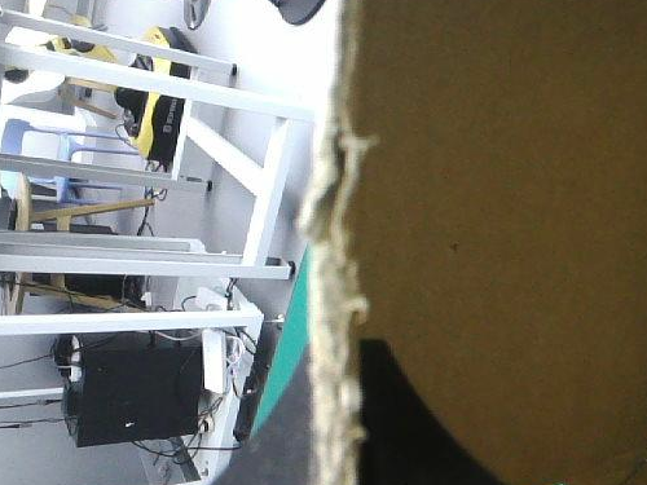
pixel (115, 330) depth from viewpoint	244 cm
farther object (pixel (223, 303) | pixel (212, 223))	pixel (212, 223)
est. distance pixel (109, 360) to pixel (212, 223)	113 cm
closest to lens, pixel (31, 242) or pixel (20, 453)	pixel (31, 242)
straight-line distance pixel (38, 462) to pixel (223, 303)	128 cm
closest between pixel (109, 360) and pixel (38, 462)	pixel (109, 360)
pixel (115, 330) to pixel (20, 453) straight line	130 cm
